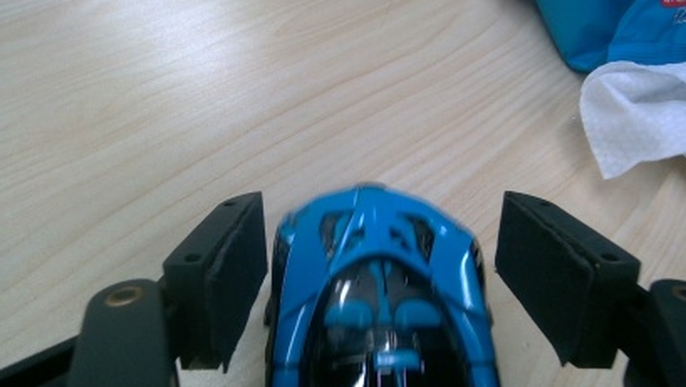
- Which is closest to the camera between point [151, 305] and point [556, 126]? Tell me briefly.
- Point [151, 305], it seems.
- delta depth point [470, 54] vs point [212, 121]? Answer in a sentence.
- My estimate is 4.7 centimetres.
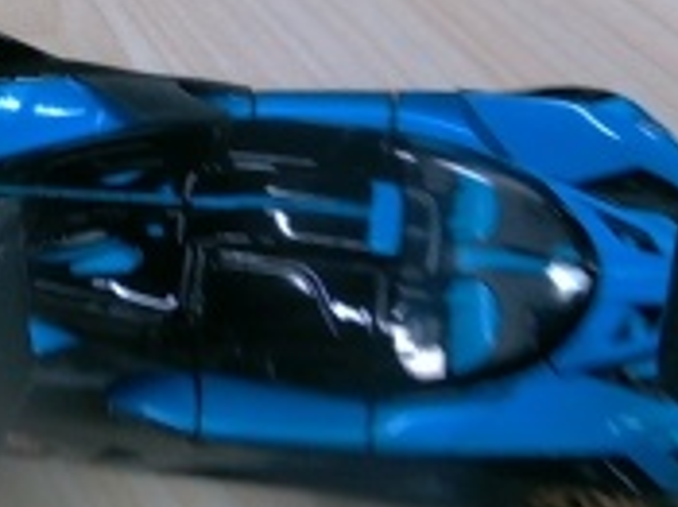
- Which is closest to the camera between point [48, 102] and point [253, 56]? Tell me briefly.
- Point [48, 102], it seems.
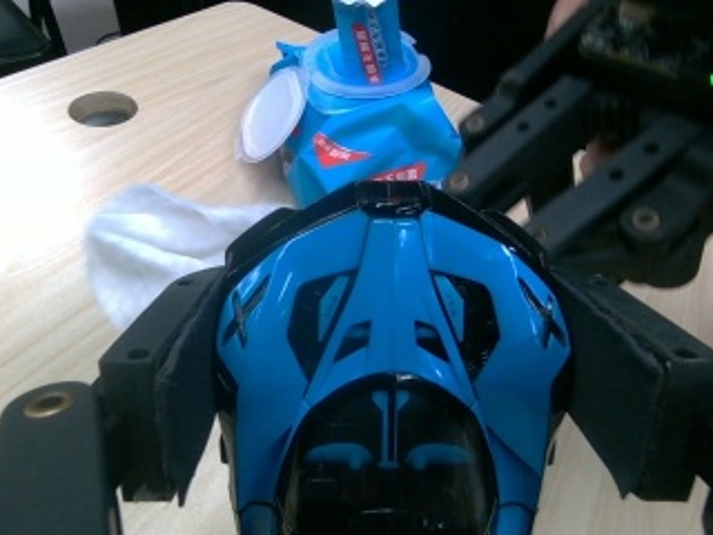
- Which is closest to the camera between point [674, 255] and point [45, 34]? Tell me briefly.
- Point [674, 255], it seems.
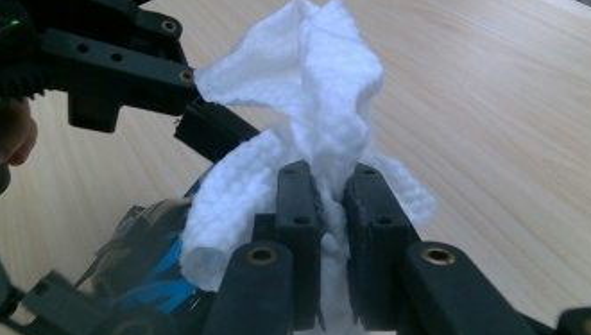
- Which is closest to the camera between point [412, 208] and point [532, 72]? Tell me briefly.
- Point [412, 208], it seems.
